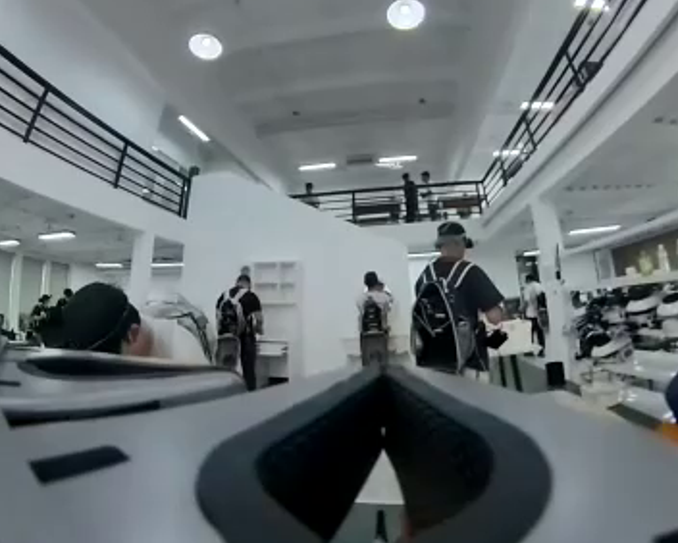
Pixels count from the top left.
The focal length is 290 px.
Tell me the distance from the camera to the point at (563,91). A rough figure will do. -> 2.4 meters
Now find how far the point at (563,91) is from the point at (276,70). A rough figure will do. -> 5.3 meters
Next, the distance between the point at (536,370) and the point at (393,268). A rough figure will do. -> 2.7 meters
Work out how much farther the point at (276,70) lies from the camera than the point at (185,31) does. A rough figure will do. -> 1.1 meters
